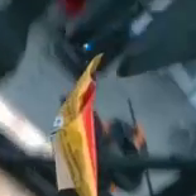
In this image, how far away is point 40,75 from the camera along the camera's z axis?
3450 mm

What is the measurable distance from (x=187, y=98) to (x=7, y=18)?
550.8cm

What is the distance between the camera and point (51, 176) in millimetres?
662

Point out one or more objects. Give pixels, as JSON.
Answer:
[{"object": "orange-yellow tea sachet", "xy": [80, 134]}]

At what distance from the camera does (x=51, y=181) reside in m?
0.66

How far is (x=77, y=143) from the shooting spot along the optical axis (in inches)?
3.96

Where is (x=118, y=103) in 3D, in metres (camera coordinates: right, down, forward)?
(0.209, 0.064, 4.674)

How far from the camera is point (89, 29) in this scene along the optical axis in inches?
5.37

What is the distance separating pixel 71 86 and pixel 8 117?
3.10 metres

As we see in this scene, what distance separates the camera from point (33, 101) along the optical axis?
2989mm

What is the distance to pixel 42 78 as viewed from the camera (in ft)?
11.20

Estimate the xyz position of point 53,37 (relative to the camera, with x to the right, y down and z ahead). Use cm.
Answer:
(-47.4, -62.3, 430.6)

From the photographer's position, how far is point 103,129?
2.19m
